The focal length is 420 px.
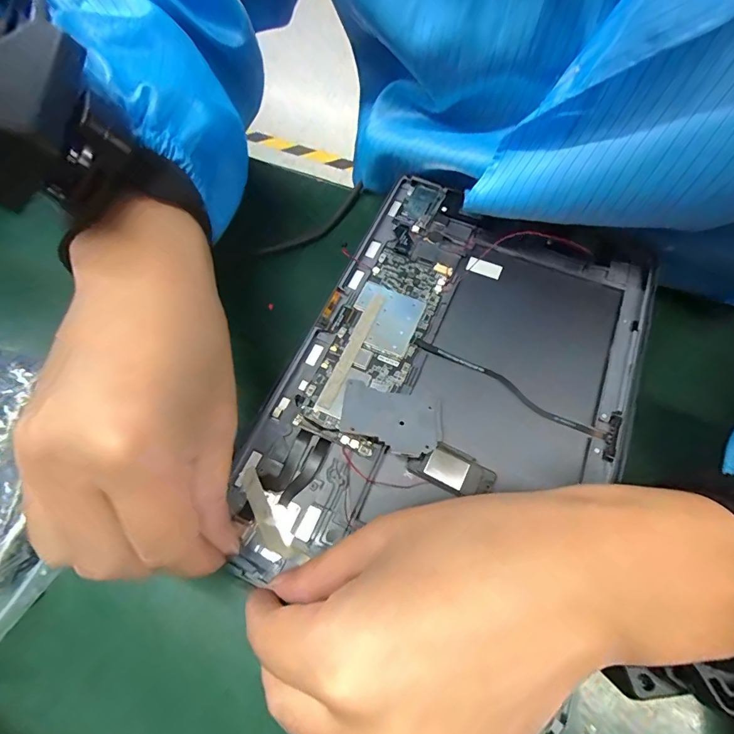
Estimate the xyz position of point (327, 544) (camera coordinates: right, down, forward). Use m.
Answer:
(-0.018, 0.080, 0.188)

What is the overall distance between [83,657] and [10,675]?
2.8cm

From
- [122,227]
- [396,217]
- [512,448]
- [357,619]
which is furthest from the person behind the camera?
[396,217]

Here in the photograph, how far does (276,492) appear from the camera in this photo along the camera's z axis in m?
0.199

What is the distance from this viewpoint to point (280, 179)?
1.059 feet

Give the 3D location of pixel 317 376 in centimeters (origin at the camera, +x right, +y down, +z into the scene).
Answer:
(-2.7, 0.5, 22.4)

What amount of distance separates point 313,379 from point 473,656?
0.144 metres

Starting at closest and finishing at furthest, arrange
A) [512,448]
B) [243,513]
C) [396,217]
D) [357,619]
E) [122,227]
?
[357,619], [122,227], [243,513], [512,448], [396,217]

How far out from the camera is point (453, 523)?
13.1 centimetres

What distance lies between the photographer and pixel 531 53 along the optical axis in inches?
7.97

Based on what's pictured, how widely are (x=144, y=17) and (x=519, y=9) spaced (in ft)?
0.577

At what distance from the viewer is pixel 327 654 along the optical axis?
0.354 feet

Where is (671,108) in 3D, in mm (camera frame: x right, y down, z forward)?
(123, -104, 169)

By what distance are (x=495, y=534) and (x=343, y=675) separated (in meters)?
0.056

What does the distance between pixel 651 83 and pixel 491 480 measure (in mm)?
182

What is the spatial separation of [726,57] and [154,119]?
0.741 feet

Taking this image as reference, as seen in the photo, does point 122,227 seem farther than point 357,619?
Yes

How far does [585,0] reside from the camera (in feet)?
0.585

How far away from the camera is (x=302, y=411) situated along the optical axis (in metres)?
0.215

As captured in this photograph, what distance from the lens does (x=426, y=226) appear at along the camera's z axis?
0.267 metres

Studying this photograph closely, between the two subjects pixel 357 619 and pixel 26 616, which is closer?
pixel 357 619

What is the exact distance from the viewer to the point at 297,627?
120mm

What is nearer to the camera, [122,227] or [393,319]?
[122,227]
